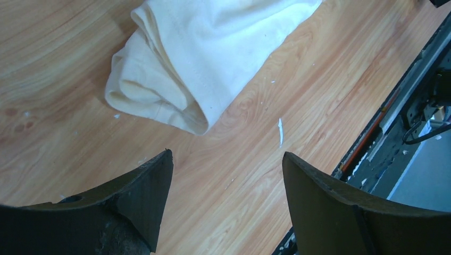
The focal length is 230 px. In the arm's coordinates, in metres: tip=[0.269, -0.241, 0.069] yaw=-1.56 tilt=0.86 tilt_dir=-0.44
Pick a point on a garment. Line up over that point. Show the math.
Garment: pixel (202, 42)
Where the gripper would land: (196, 140)
Error right in the picture: about -0.002 m
Error up in the picture: about 0.079 m
Picture right, in the arm's axes = (cos(yaw), sin(yaw)) = (cos(-1.56), sin(-1.56)) = (0.011, -1.000)
Picture up, in the arm's axes = (-sin(yaw), cos(yaw)) = (1.000, 0.011)
Move = error right * picture right + error up * picture up = -0.002 * (0.011, -1.000) + 0.079 * (1.000, 0.011) = (0.079, 0.003) m
New position = tip + move = (0.269, -0.241) + (0.079, 0.003) = (0.348, -0.238) m
Length of the move = sqrt(0.079^2 + 0.003^2) = 0.079 m
Lined up already (within 0.02 m)? 0.079 >= 0.02, so no
